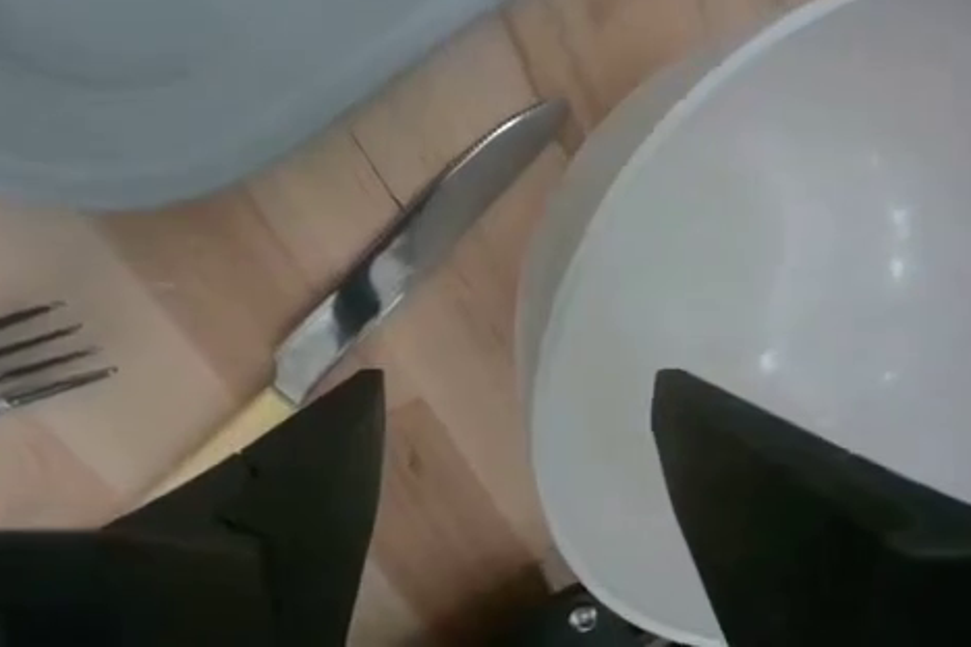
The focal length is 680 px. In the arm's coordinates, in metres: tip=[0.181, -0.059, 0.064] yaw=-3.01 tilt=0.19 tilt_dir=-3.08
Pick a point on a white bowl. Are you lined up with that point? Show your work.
White bowl: pixel (828, 274)
Going straight down, the gripper lands at: (512, 373)
Gap right in the image ≈ 0.110 m
Gap up in the image ≈ -0.012 m (measured parallel to the ground, though from here the point appears above the landing spot)
Image right, in the arm's axes = (cos(yaw), sin(yaw)) = (cos(-3.01), sin(-3.01)) = (-0.991, -0.131)
Image up, in the arm's axes = (-sin(yaw), cos(yaw)) = (0.131, -0.991)
Move = gap right · image right + gap up · image up = 0.110 · (-0.991, -0.131) + (-0.012) · (0.131, -0.991) = (-0.111, -0.003) m
New position = tip + move = (0.181, -0.059) + (-0.111, -0.003) = (0.070, -0.062) m
Distance to move = √((-0.111)² + (-0.003)²) = 0.111 m
Lined up (within 0.02 m)? 0.111 ≥ 0.02, so no
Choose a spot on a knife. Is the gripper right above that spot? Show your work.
Knife: pixel (393, 274)
Going straight down, the gripper lands at: (512, 373)
Gap right in the image ≈ -0.014 m
Gap up in the image ≈ -0.007 m (measured parallel to the ground, though from here the point appears above the landing spot)
Image right, in the arm's axes = (cos(yaw), sin(yaw)) = (cos(-3.01), sin(-3.01)) = (-0.991, -0.131)
Image up, in the arm's axes = (-sin(yaw), cos(yaw)) = (0.131, -0.991)
Move = gap right · image right + gap up · image up = -0.014 · (-0.991, -0.131) + (-0.007) · (0.131, -0.991) = (0.013, 0.009) m
New position = tip + move = (0.181, -0.059) + (0.013, 0.009) = (0.194, -0.050) m
Distance to move = √(0.013² + 0.009²) = 0.016 m
Lined up (within 0.02 m)? 0.016 < 0.02, so yes
